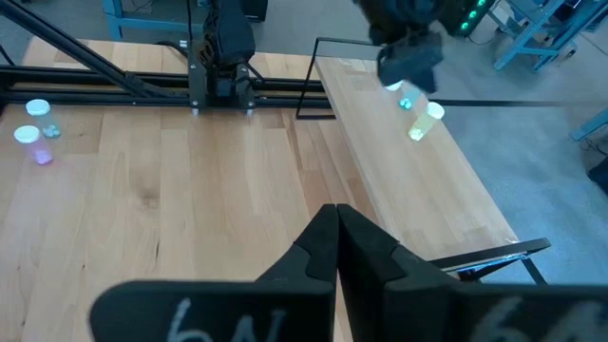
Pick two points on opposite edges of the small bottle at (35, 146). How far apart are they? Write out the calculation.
Physical size ≈ 6.6 cm
Edges: (22, 126), (48, 164)
Size in pixels = √((48 - 22)² + (164 - 126)²) = 46 px
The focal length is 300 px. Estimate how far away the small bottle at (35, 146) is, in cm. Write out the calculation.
Distance from the camera = focal length × physical size / size in pixels = 300 × 6.6 / 46 = 43.0 cm
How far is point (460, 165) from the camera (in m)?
0.479
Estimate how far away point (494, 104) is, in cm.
269.5
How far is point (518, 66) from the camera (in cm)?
328.9
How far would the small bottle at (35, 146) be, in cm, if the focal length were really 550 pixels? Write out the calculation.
Distance from the camera = focal length × physical size / size in pixels = 550 × 6.6 / 46 = 78.9 cm
